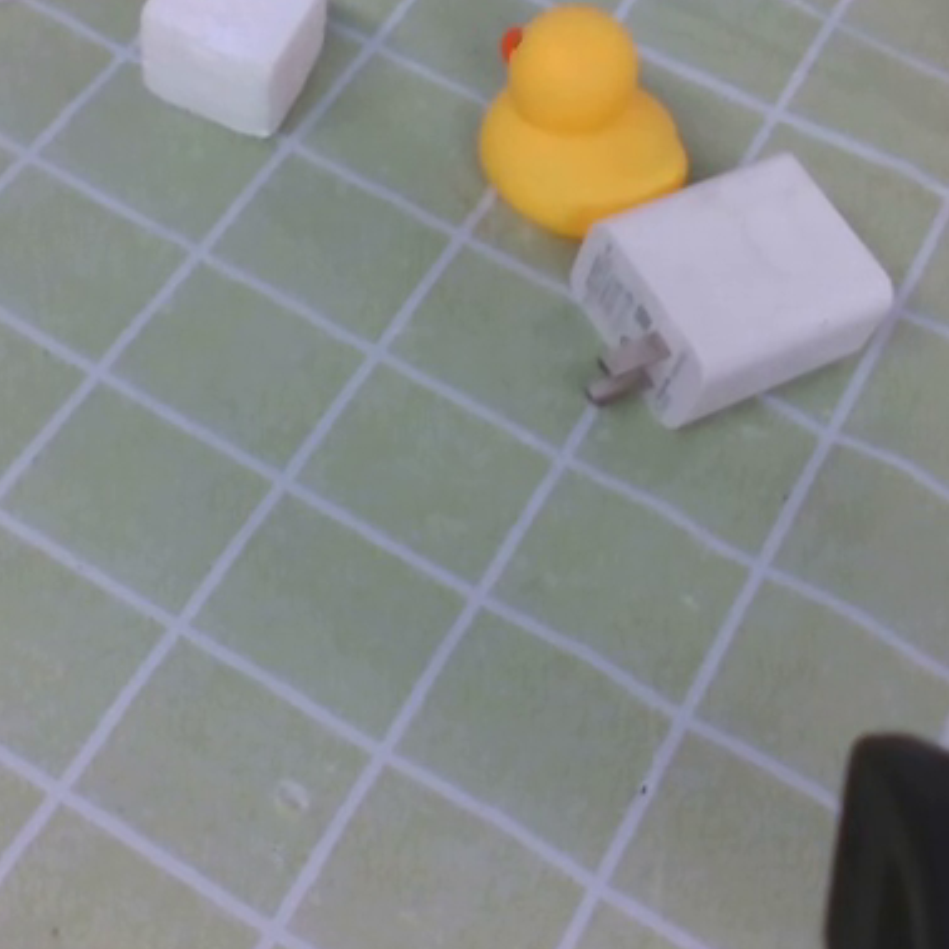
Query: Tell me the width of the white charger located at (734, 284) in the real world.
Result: approximately 6.1 cm
